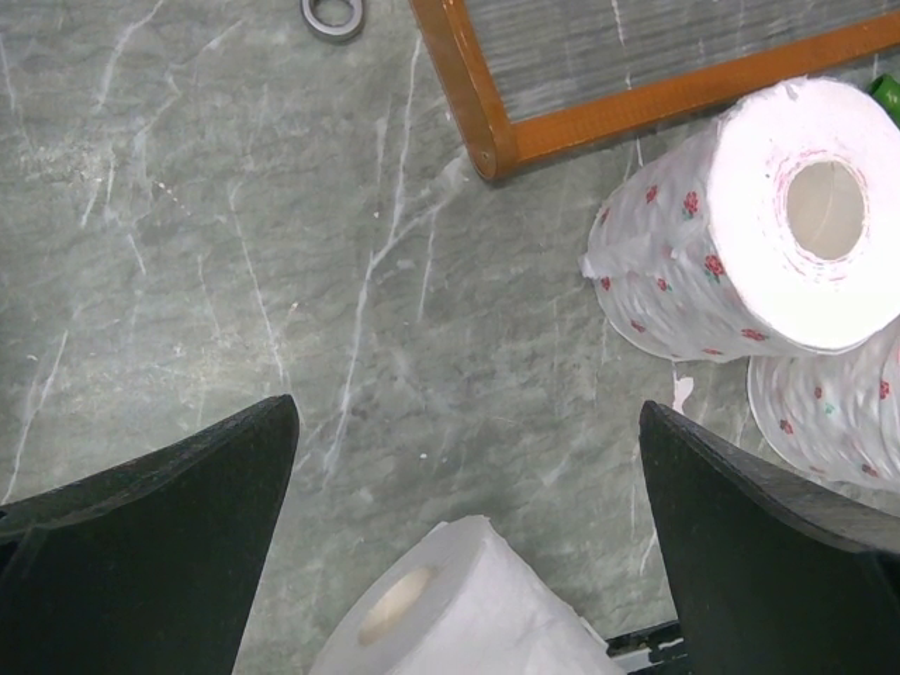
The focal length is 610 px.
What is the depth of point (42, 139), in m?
0.276
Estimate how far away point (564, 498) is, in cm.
33.0
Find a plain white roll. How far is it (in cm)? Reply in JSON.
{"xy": [758, 242], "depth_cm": 23.4}
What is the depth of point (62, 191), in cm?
27.7
